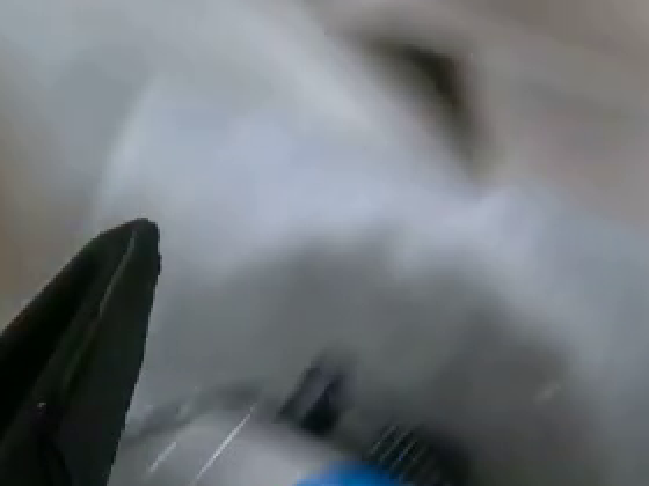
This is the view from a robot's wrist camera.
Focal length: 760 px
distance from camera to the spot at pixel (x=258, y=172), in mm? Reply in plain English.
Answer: Close to 801 millimetres.
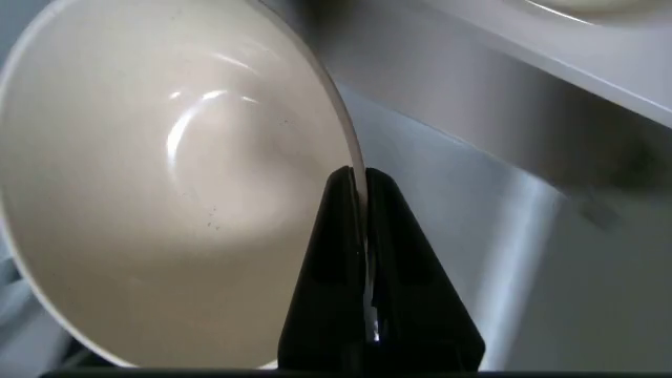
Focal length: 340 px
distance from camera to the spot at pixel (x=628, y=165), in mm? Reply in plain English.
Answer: Close to 344 millimetres.
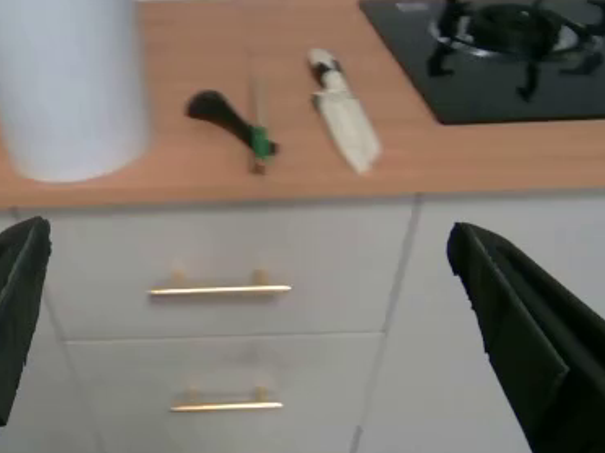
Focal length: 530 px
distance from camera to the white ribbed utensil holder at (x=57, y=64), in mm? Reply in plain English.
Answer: Close to 398 millimetres.
